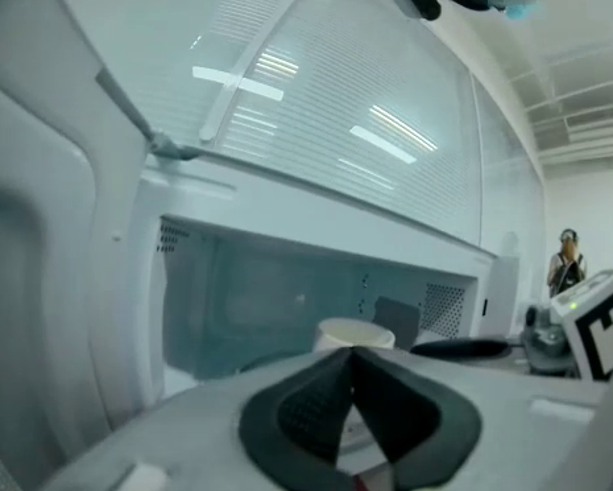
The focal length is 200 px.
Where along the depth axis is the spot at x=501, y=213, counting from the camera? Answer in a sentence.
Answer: It's roughly 950 millimetres from the lens.
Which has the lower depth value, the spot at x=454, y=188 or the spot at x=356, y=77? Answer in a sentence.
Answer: That would be the spot at x=356, y=77.
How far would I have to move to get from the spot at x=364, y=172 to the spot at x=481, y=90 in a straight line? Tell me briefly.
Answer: Roughly 1612 millimetres in a straight line.
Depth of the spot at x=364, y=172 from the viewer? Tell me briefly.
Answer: Estimated at 582 millimetres.
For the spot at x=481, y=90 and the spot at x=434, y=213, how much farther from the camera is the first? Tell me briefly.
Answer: 284 millimetres more distance.
